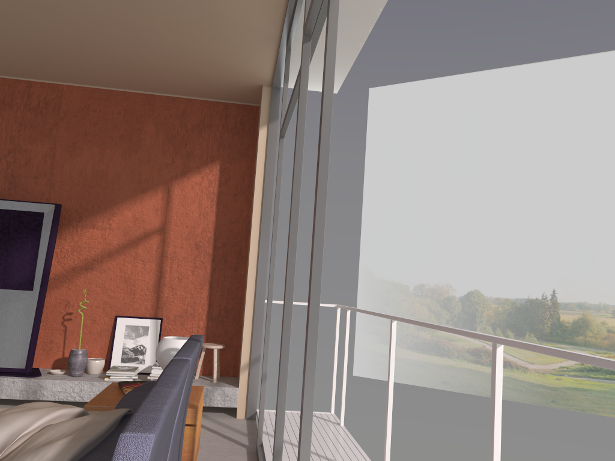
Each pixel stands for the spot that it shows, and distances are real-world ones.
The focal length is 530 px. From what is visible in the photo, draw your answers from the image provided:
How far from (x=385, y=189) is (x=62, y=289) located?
61.5ft

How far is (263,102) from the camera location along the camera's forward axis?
5.18 meters

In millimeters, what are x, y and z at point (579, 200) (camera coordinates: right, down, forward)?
(9675, -1058, 18960)

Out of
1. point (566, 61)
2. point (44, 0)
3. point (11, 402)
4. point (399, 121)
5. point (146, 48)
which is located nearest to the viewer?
point (44, 0)

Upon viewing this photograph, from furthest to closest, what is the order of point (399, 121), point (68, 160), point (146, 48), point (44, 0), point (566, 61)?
1. point (399, 121)
2. point (566, 61)
3. point (68, 160)
4. point (146, 48)
5. point (44, 0)

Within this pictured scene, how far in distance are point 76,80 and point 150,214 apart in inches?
60.7

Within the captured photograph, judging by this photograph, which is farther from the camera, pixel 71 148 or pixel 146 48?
pixel 71 148

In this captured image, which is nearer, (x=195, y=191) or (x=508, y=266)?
(x=195, y=191)

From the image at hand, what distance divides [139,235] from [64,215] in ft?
2.51

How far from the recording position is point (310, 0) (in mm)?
2468

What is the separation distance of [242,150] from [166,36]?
1.63 metres

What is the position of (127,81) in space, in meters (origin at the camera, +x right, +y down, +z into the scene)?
(-1.81, -1.49, 5.35)

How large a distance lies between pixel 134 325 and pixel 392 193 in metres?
18.4

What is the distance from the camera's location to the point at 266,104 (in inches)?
204

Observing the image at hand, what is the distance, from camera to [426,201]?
21.9 m

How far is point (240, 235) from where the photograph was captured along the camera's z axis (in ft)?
18.4

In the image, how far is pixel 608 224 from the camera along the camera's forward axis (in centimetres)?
1840

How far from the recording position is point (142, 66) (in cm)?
493

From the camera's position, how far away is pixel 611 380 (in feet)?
58.3

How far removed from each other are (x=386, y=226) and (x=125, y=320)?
18191 millimetres

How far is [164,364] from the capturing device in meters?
2.78

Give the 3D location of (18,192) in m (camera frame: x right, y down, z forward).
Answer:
(-2.89, -0.38, 5.33)

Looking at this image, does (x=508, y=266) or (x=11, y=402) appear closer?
(x=11, y=402)
